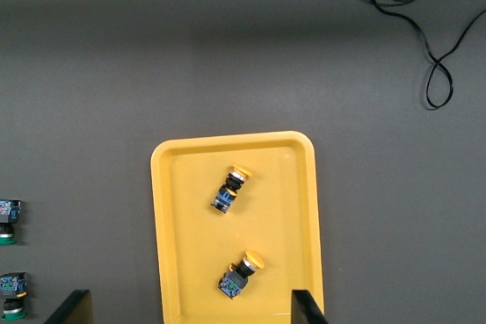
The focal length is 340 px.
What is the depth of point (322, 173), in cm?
57.1
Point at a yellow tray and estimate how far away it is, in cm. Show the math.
Position in the image: (272, 216)
Opposite edges: (158, 241), (318, 231)
Size in the image = sqrt((318 - 158)^2 + (241 - 231)^2) = 160 px
Actual size: about 26.3 cm
Depth = focal length * actual size / size in the image = 340 * 26.3 / 160 = 55.9 cm
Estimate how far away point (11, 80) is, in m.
0.609
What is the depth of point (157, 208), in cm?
56.2
